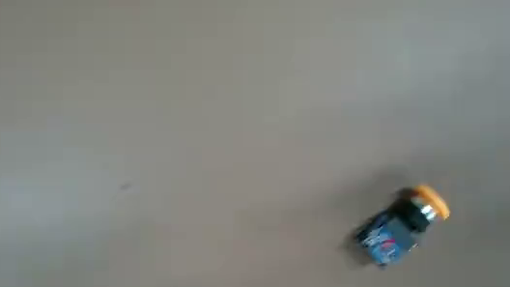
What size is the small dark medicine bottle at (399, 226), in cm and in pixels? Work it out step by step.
Actual size ≈ 7.8 cm
Edge pixels: (368, 252), (439, 194)
Size in the image = √((439 - 368)² + (252 - 194)²) = 92 px
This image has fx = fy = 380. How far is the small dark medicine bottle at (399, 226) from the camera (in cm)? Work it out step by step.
Depth = focal length × actual size / size in the image = 380 × 7.8 / 92 = 32.2 cm
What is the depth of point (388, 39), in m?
0.33
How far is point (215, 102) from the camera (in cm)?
33.3
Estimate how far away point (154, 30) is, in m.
0.32
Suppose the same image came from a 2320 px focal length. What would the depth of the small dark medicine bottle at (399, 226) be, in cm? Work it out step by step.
Depth = focal length × actual size / size in the image = 2320 × 7.8 / 92 = 196.7 cm
